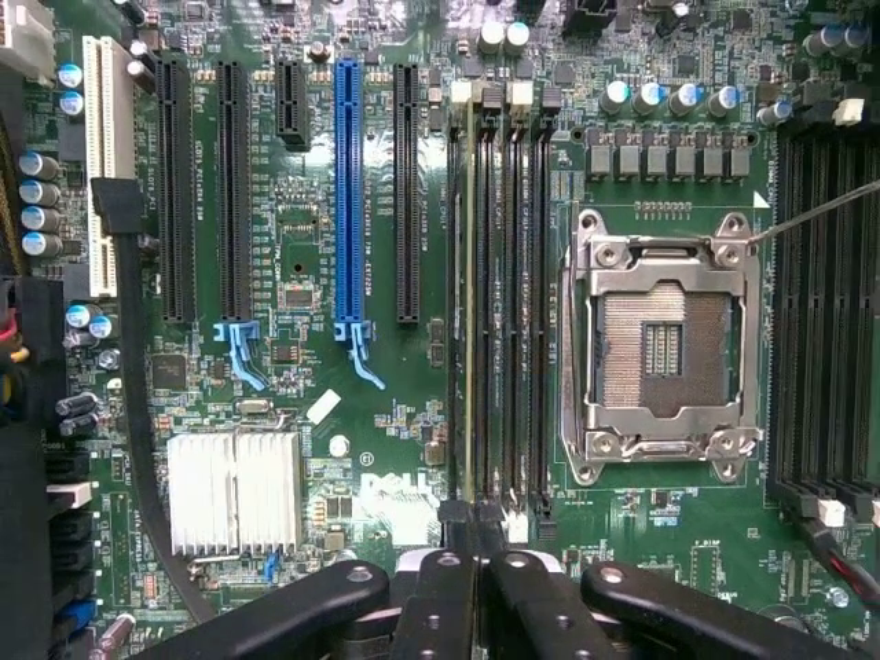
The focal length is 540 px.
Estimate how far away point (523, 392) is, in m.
0.201
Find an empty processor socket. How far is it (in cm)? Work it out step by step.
Pixel: (659, 343)
Endpoints: (660, 237), (660, 461)
Size in the image = 461 - 237 = 224 px
Real size ~ 8.3 cm
Distance = focal length * real size / size in the image = 540 * 8.3 / 224 = 20.0 cm
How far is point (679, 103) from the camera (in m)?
0.194
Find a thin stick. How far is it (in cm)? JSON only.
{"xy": [469, 275], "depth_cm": 19.8}
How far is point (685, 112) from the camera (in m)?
0.197
